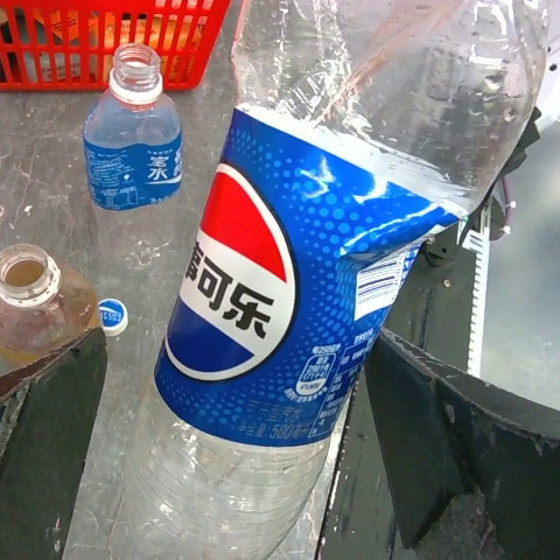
**Turned a quarter turn clockwise, would the Pepsi bottle at pixel x=382, y=113 sit above the cap at pixel x=112, y=312 in the picture?**
No

**Nudge the cap at pixel x=112, y=312 a little leftward in the picture: are the Pepsi bottle at pixel x=382, y=113 and the cap at pixel x=112, y=312 then further apart or closer together?**
Further apart

**If both were the same real size, which would look smaller in the photo: the cap at pixel x=112, y=312 or the Pepsi bottle at pixel x=382, y=113?**
The cap

